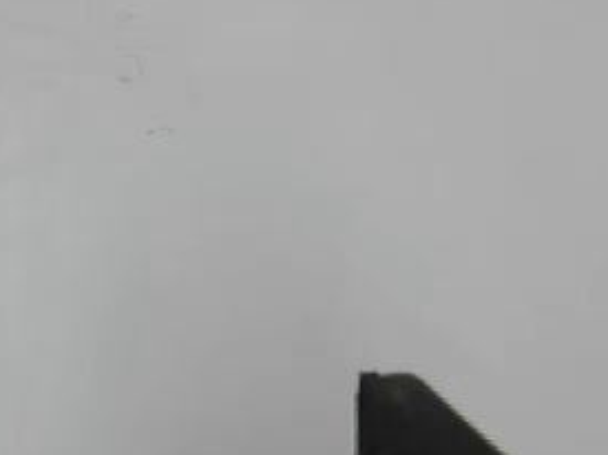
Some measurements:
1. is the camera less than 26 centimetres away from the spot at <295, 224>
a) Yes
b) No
b)
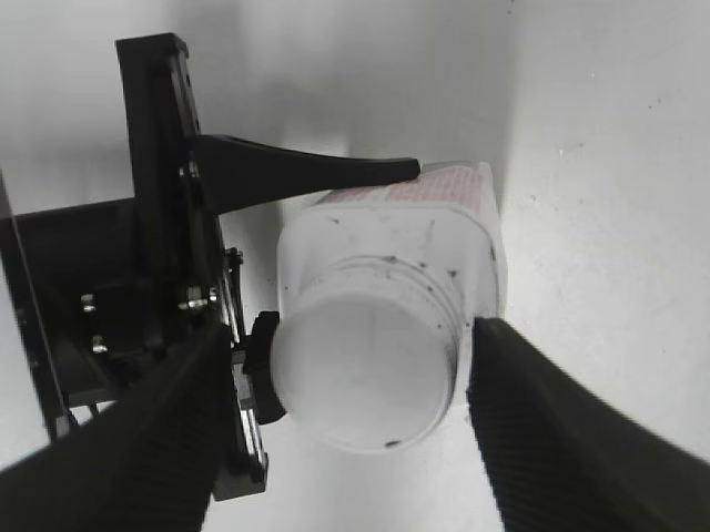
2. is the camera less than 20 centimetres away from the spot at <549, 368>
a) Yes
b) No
a)
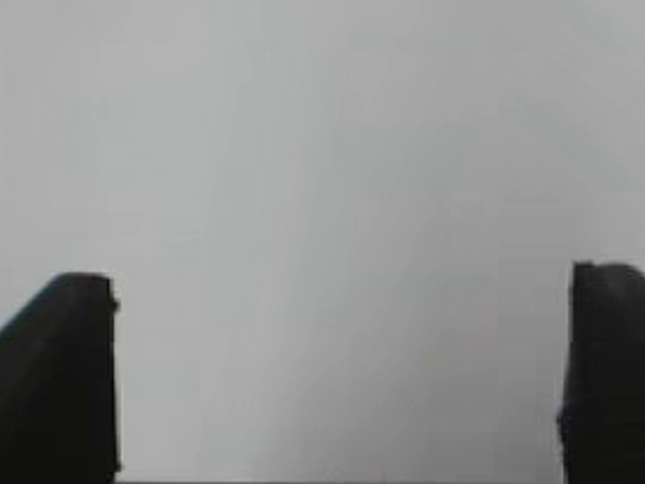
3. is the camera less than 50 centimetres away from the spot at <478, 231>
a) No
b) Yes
b)
